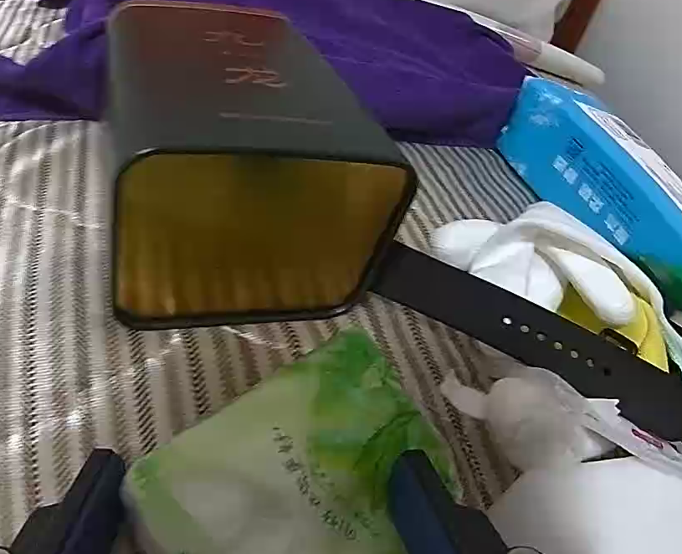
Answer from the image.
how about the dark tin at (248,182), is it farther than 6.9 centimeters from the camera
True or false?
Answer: True.
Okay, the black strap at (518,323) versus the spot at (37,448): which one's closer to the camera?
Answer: spot at (37,448)
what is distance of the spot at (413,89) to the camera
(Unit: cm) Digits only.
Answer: 26.0
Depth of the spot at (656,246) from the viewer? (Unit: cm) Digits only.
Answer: 22.2
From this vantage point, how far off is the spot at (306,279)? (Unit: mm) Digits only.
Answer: 154
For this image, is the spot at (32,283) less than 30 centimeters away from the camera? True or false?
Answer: True.
